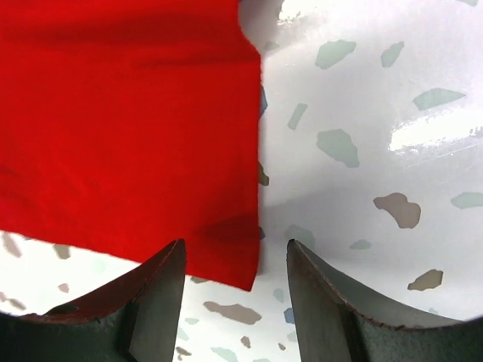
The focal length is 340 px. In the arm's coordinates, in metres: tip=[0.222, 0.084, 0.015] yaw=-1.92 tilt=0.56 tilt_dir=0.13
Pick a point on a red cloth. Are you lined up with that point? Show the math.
Red cloth: at (109, 110)
Where the gripper would land: (240, 240)
Offset right in the image ≈ -0.059 m
Offset up in the image ≈ 0.057 m
Image right, in the arm's axes = (cos(yaw), sin(yaw)) = (cos(-1.92), sin(-1.92)) = (-0.342, -0.940)
Image up, in the arm's axes = (-sin(yaw), cos(yaw)) = (0.940, -0.342)
Move = offset right × image right + offset up × image up = -0.059 × (-0.342, -0.940) + 0.057 × (0.940, -0.342) = (0.074, 0.036) m
Goal = tip + move = (0.222, 0.084) + (0.074, 0.036) = (0.296, 0.120) m
Length of the move = √(0.074² + 0.036²) = 0.082 m
Lined up (within 0.02 m)? 0.082 ≥ 0.02, so no
